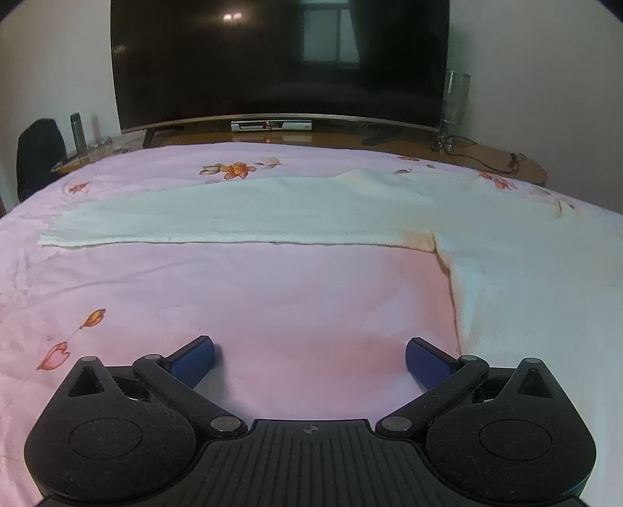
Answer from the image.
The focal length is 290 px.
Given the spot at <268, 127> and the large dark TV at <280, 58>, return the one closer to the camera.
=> large dark TV at <280, 58>
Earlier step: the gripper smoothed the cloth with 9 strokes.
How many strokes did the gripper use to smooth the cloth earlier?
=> 9 strokes
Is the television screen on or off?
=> The television screen looks off, since it is dark and only shows reflections.
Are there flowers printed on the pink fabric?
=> Yes, the pink fabric has a floral print.
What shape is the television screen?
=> Rectangular, wider than tall
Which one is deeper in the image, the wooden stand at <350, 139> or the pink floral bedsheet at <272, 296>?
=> wooden stand
